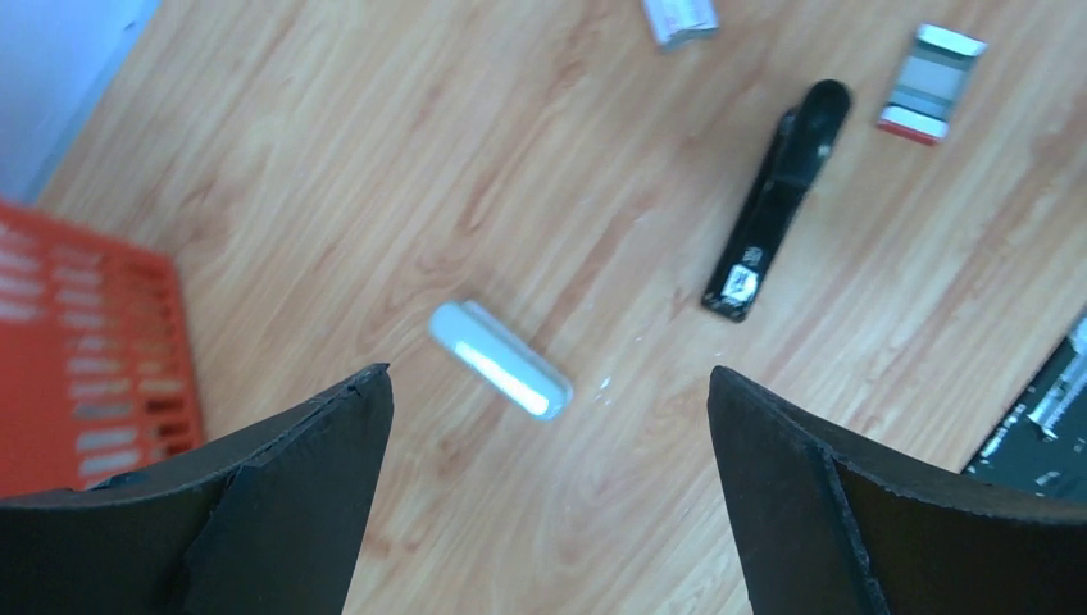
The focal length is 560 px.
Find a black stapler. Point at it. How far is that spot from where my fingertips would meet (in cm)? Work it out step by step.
Where the fingertips would meet: at (548, 377), depth ≈ 14.9 cm
Black stapler: at (809, 124), depth ≈ 31.8 cm
Ahead = object depth - fingertip depth = 31.8 - 14.9 = 16.9 cm
Right of the fingertips ≈ 14.9 cm
Down from the fingertips ≈ -12.6 cm
Total distance = √(ahead² + right² + down²) = √(16.9² + 14.9² + (-12.6)²) = 25.8 cm
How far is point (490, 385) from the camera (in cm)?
39.9
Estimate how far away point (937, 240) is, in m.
0.353
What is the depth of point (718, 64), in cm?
38.4
